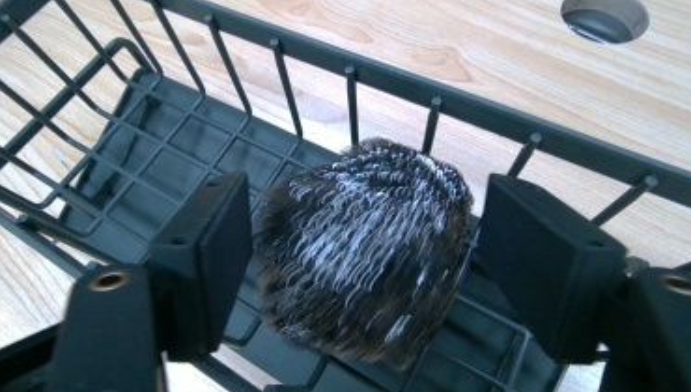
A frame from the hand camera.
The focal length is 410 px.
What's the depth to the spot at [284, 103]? 24.1 centimeters
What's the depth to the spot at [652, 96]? 22.7 centimeters
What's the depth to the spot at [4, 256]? 21.0 centimeters
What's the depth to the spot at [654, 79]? 23.1 centimeters
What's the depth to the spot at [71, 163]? 23.2 centimeters
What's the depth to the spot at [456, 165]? 21.8 centimeters
